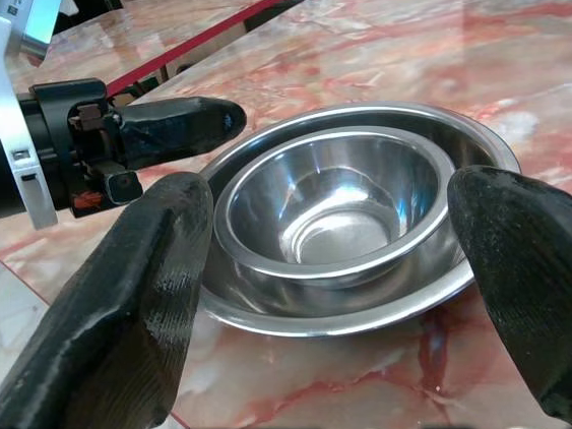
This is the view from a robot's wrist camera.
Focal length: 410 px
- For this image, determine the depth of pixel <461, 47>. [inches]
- about 16.8 in
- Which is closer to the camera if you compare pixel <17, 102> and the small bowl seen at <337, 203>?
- pixel <17, 102>
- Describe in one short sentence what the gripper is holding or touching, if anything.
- The fingers are on either side of two metal bowls, but it isn't clear whether they are touching them.
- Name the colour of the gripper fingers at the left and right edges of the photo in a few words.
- Black
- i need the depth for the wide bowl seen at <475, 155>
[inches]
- about 7.4 in
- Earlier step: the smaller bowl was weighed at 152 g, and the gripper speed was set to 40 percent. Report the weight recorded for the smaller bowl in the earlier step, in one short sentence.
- The smaller bowl was weighed at 152 g.
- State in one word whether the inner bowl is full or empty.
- Empty
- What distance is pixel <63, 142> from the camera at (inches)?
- about 6.8 in
